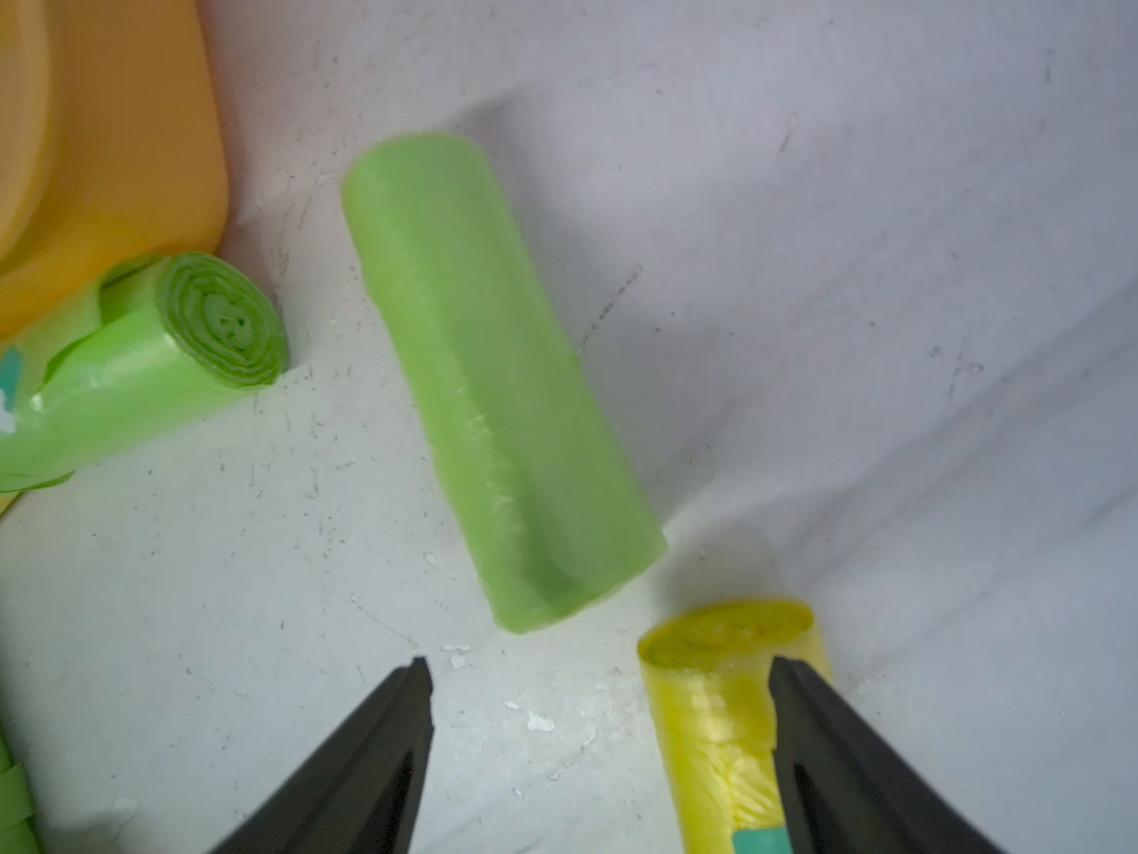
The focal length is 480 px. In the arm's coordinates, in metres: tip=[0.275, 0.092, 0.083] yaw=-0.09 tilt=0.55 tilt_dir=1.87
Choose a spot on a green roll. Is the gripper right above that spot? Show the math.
Green roll: pixel (497, 385)
Where the gripper would land: (644, 587)
Offset right in the picture ≈ -0.035 m
Offset up in the picture ≈ 0.060 m
Picture right, in the arm's axes = (cos(yaw), sin(yaw)) = (cos(-0.09), sin(-0.09)) = (0.996, -0.090)
Picture up, in the arm's axes = (-sin(yaw), cos(yaw)) = (0.090, 0.996)
Move = offset right × picture right + offset up × picture up = -0.035 × (0.996, -0.090) + 0.060 × (0.090, 0.996) = (-0.029, 0.063) m
Goal = tip + move = (0.275, 0.092) + (-0.029, 0.063) = (0.246, 0.155) m
Length of the move = √((-0.029)² + 0.063²) = 0.069 m
Lined up (within 0.02 m)? 0.069 ≥ 0.02, so no
